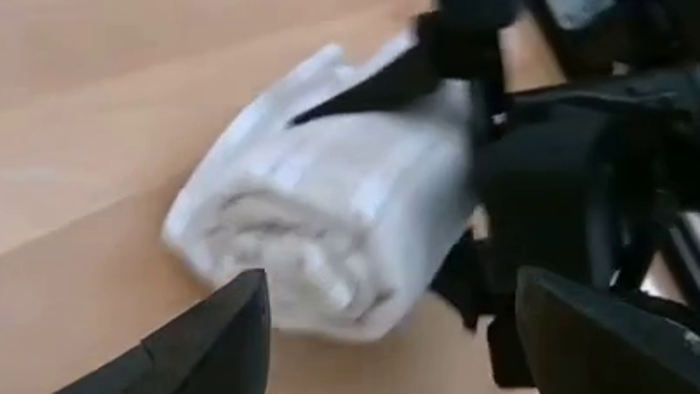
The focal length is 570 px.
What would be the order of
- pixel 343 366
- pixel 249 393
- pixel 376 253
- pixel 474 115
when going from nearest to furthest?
pixel 249 393
pixel 376 253
pixel 474 115
pixel 343 366

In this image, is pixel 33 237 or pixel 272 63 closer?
pixel 33 237

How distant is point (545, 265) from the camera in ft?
0.593

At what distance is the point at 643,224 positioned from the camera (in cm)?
20.3

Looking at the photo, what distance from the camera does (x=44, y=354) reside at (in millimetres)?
179

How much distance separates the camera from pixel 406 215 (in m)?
0.192

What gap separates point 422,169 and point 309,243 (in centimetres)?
4.8

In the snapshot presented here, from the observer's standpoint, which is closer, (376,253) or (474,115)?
(376,253)

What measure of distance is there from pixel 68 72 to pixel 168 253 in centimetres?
8.0

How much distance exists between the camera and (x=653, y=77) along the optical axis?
0.697 feet

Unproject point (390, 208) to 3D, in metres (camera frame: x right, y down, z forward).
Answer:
(0.013, 0.004, 0.187)

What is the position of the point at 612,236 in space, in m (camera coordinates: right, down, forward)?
(0.084, 0.013, 0.182)

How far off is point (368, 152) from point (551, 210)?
0.065 metres

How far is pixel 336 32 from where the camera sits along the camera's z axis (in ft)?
1.097

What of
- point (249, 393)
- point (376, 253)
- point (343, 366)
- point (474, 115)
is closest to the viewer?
point (249, 393)

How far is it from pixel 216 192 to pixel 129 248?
0.133 ft

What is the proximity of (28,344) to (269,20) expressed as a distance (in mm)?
196

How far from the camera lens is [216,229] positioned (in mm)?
207

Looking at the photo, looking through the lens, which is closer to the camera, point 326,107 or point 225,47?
point 326,107

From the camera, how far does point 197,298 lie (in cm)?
22.1

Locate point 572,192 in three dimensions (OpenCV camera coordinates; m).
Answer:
(0.067, -0.001, 0.171)

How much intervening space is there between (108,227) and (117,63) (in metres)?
0.071

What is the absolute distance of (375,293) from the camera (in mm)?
188
